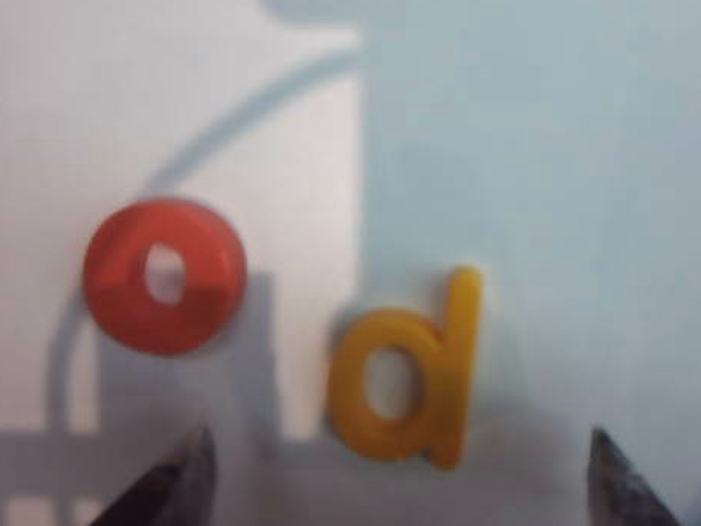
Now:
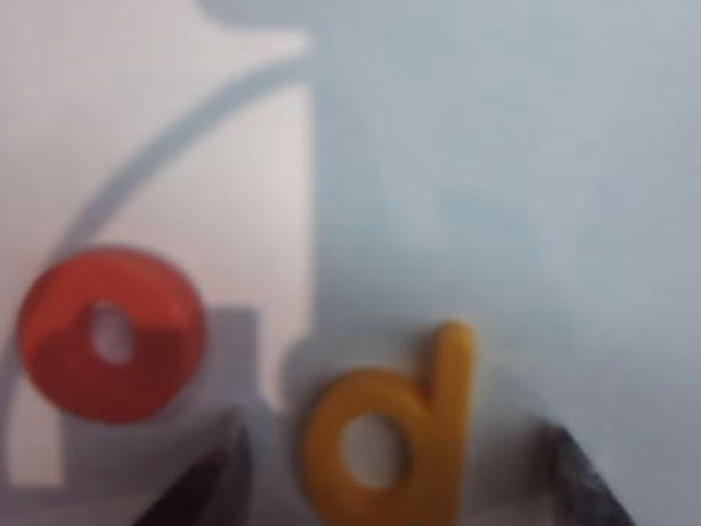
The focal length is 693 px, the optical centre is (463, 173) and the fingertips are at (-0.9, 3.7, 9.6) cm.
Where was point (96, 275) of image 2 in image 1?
[156, 220]
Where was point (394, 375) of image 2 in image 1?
[411, 313]
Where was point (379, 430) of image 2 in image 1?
[397, 360]
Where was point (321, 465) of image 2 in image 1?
[345, 394]
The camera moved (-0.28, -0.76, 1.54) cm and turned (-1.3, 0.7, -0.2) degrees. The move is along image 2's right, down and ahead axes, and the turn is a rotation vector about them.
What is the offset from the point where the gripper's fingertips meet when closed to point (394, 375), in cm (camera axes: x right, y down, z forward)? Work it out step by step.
In image 1: (411, 313)
Lens distortion: small
With the camera's turn undone = (411, 313) rotated by (1.3, -0.7, 0.2) degrees = (402, 297)
Shift in y = 297 - 375 = -78 px
Pixels from centre = 297 - 173 = 124 px
Depth = (focal length * move down - pixels from centre * move ahead) / shift = (693 * (-0.76) - 124 * 1.54) / (-78) = (-526.68 - 190.96) / (-78) = -717.64 / (-78) = 9.2 cm
Right of the camera = (x - centre x) * depth / focal length = (394 - 463) * 9.2 / 693 = -0.9 cm
Down from the camera = (y - centre y) * depth / focal length = (375 - 173) * 9.2 / 693 = 2.7 cm
Offset = (right, down, depth) - fingertips = (-0.9, 2.7, 9.2) - (-0.9, 3.7, 9.6) = (0.0, -1.0, -0.4) cm
Between the fingers? maybe
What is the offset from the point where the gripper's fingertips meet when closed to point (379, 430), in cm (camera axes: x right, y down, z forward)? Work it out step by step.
In image 1: (397, 360)
Lens distortion: small
With the camera's turn undone = (397, 360) rotated by (1.3, -0.7, 0.2) degrees = (388, 343)
Shift in y = 343 - 430 = -87 px
Pixels from centre = 343 - 173 = 170 px
Depth = (focal length * move down - pixels from centre * move ahead) / shift = (693 * (-0.76) - 170 * 1.54) / (-87) = (-526.68 - 261.8) / (-87) = -788.48 / (-87) = 9.1 cm
Right of the camera = (x - centre x) * depth / focal length = (379 - 463) * 9.1 / 693 = -1.1 cm
Down from the camera = (y - centre y) * depth / focal length = (430 - 173) * 9.1 / 693 = 3.4 cm
Offset = (right, down, depth) - fingertips = (-1.1, 3.4, 9.1) - (-0.9, 3.7, 9.6) = (-0.2, -0.3, -0.5) cm
Between the fingers? yes
